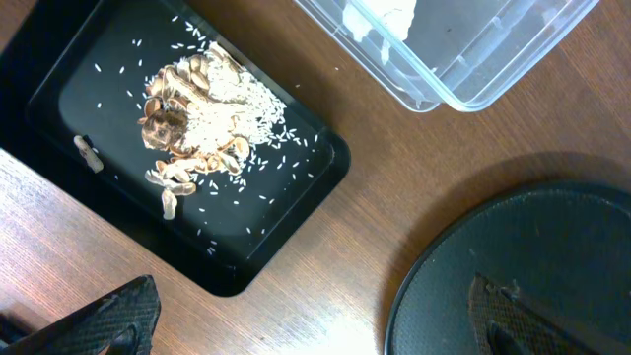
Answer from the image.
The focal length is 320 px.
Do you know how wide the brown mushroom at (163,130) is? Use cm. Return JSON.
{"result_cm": 3.7}

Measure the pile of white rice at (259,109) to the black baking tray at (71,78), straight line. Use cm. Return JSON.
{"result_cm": 17.2}

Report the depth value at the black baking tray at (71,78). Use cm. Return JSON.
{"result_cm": 28.8}

